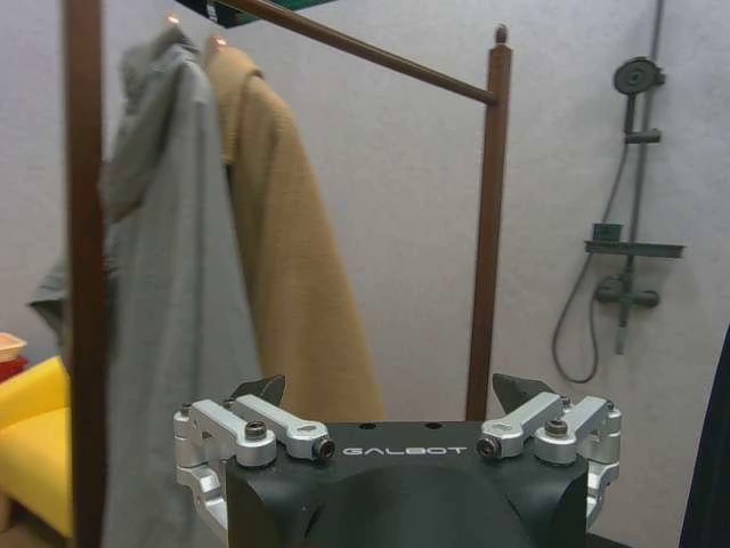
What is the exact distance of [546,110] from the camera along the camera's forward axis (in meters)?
1.653

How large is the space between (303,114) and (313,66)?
0.759 ft

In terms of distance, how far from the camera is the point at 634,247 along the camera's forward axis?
143.1 centimetres

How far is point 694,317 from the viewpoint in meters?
1.457

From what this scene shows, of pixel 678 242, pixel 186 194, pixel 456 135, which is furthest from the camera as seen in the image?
pixel 456 135

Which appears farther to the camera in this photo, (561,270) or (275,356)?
(561,270)

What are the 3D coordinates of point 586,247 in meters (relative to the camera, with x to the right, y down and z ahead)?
(0.734, -0.109, 1.492)

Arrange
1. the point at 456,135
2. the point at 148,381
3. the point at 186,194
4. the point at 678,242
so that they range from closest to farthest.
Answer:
the point at 186,194 → the point at 148,381 → the point at 678,242 → the point at 456,135

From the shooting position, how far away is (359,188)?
208.4 cm

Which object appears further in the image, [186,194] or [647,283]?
[647,283]

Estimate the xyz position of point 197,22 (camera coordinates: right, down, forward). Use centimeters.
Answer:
(-85.2, -129.8, 224.4)

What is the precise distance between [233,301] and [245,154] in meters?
0.166

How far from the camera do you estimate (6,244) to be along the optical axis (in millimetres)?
1702

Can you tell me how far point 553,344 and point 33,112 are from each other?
2.196 m

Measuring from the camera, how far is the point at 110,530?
46.3cm

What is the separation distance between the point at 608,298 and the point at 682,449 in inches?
21.85

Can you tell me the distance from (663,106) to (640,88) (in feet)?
0.628

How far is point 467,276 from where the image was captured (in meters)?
1.832

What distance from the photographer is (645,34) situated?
1.486 m

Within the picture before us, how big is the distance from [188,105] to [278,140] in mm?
85

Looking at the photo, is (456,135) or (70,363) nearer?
(70,363)

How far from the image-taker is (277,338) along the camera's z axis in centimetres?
38.7

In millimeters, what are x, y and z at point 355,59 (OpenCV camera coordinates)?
(-53, -1006, 2046)
